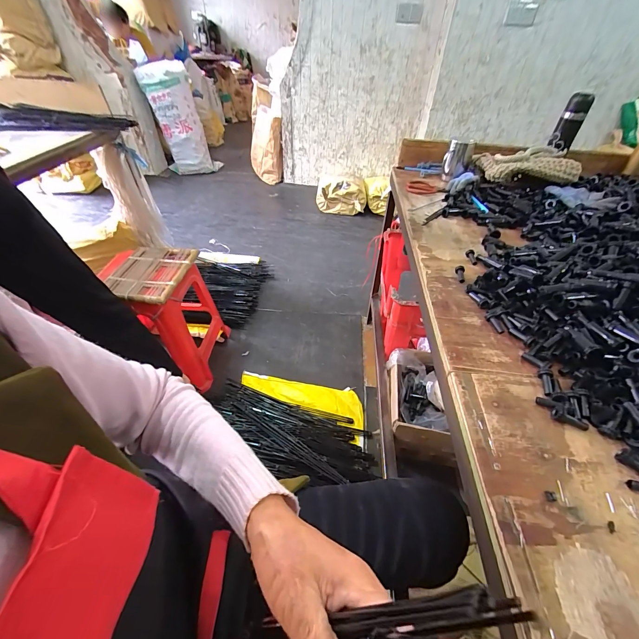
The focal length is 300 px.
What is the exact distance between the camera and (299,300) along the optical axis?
5.401 ft

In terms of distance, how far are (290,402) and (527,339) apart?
0.882 m

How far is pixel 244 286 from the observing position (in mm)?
1605

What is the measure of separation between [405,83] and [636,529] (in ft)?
8.467

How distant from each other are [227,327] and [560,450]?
1.321m

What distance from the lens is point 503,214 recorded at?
0.772 metres

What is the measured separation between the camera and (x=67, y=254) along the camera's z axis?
2.576ft

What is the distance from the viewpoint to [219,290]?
1574mm

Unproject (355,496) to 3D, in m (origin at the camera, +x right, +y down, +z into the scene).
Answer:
(0.045, 0.223, 0.384)

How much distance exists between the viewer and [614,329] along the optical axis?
0.433 metres

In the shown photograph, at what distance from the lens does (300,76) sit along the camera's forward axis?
2.097m

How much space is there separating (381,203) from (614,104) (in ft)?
4.889

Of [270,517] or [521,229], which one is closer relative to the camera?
[270,517]

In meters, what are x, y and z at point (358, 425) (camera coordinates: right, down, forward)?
(0.145, 0.392, 1.126)

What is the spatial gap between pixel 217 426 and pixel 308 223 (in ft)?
6.481

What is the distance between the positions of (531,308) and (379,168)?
2380 millimetres

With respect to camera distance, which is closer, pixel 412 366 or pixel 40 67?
pixel 412 366

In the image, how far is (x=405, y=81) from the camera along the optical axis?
6.856 feet

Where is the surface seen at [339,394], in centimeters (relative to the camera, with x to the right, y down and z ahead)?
(8.0, 29.7, 120.8)

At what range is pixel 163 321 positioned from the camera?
103.4 centimetres

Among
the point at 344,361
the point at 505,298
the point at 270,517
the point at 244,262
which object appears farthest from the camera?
the point at 244,262

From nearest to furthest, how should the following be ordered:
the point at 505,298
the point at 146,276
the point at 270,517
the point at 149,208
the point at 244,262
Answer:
the point at 270,517
the point at 505,298
the point at 146,276
the point at 149,208
the point at 244,262

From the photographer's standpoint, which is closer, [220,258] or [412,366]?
[412,366]
